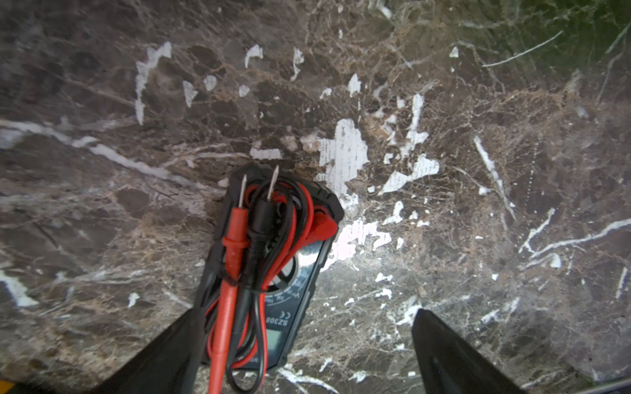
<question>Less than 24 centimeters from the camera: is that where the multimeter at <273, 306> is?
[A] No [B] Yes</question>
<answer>B</answer>
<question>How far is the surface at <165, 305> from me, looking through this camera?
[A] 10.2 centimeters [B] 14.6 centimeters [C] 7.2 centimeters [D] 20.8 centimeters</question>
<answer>B</answer>
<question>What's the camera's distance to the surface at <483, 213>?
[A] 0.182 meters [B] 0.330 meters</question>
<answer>A</answer>
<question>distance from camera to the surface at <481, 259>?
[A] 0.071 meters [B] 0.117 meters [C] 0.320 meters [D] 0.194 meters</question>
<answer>D</answer>
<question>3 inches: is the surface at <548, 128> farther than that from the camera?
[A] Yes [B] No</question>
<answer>A</answer>
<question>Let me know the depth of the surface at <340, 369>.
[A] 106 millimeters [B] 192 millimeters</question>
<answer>B</answer>
